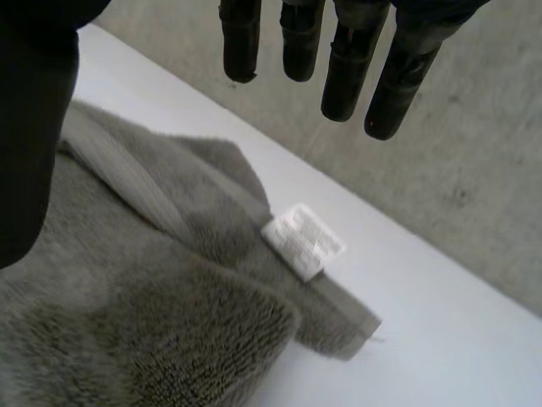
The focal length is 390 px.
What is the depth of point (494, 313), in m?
0.423
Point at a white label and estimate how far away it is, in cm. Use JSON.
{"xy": [300, 238], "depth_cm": 25.9}
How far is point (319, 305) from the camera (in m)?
0.252
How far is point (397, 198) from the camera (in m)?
0.532
